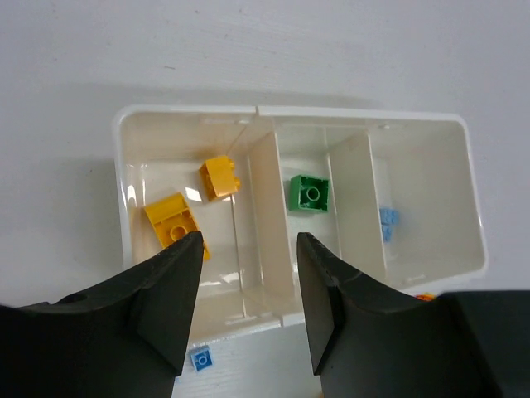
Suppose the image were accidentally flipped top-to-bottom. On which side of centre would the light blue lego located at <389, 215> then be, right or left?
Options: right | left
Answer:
right
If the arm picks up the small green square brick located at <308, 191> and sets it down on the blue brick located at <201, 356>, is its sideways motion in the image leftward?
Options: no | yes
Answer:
yes
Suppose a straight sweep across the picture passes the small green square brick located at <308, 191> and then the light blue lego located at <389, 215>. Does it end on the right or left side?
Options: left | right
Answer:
right
